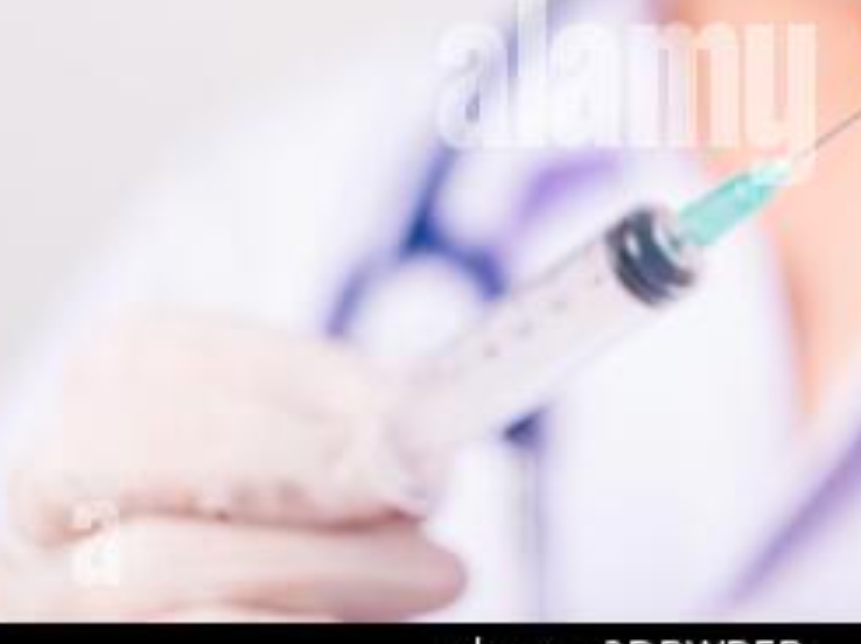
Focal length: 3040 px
spatial distance the latex glove near [215, 488] to the syringe near [568, 323] ... 2.4 inches.
